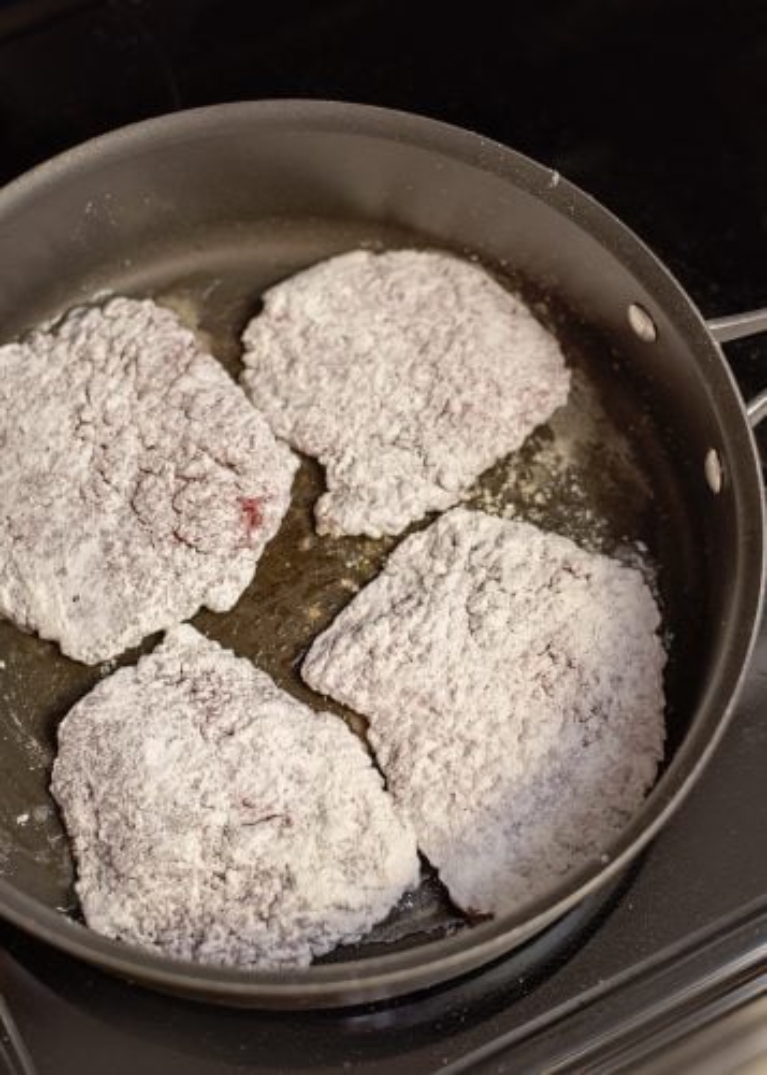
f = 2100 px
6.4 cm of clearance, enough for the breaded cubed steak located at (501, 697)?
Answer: Nope
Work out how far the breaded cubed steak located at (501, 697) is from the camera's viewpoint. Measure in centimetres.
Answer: 66.9
